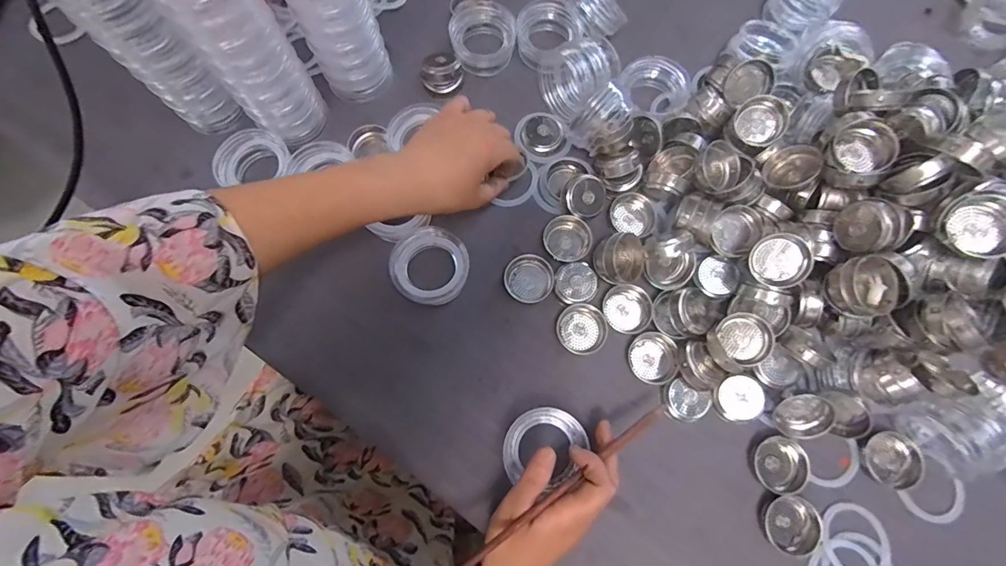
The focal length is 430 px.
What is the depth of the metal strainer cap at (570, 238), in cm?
41.6
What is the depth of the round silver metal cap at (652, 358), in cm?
38.7
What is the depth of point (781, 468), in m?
0.36
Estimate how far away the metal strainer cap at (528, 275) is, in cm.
40.4
